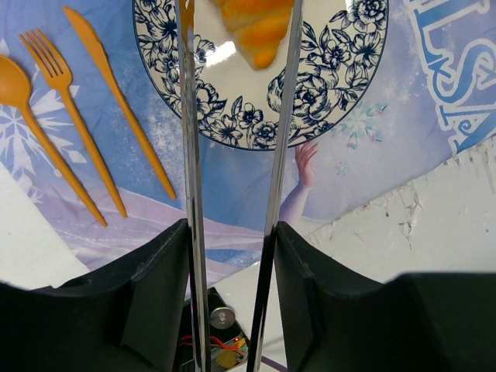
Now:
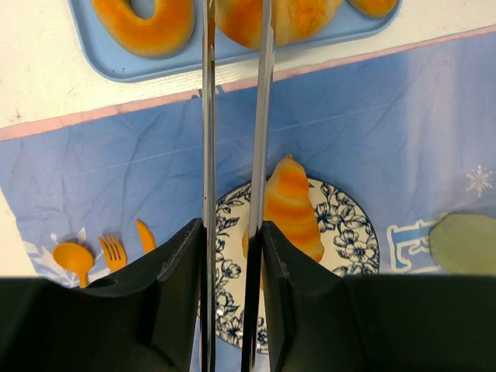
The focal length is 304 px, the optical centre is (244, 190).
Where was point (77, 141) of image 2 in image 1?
out of view
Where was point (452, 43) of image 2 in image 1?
out of view
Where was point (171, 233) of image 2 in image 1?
[115, 18]
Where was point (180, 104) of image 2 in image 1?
out of view
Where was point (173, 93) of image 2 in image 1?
out of view
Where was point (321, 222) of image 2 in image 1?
out of view
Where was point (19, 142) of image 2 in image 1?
out of view
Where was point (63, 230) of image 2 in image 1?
out of view
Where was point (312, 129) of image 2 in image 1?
out of view
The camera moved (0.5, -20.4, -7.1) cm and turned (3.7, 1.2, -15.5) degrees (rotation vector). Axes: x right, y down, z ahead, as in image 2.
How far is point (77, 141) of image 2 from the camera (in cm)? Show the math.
In image 1: out of view, so can't triangulate
Depth by eye ≈ 30.8 cm
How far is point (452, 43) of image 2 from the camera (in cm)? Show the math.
In image 1: out of view, so can't triangulate
Depth by eye ≈ 30.5 cm
